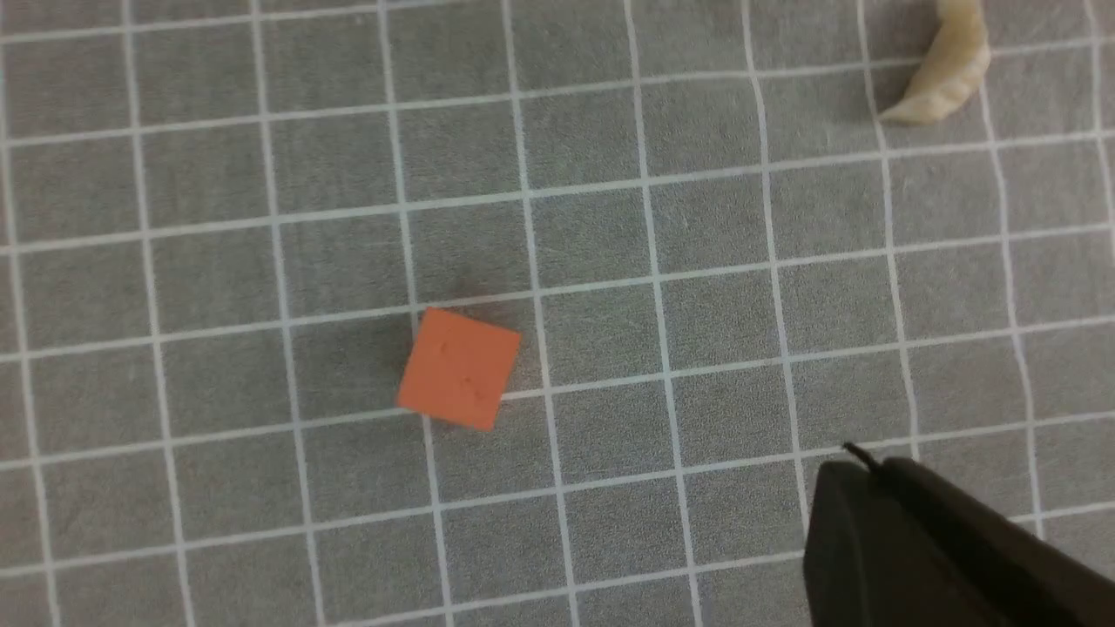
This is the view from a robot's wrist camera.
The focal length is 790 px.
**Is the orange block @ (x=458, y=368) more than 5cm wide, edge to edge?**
no

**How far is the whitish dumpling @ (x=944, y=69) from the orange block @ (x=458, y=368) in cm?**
22.7cm

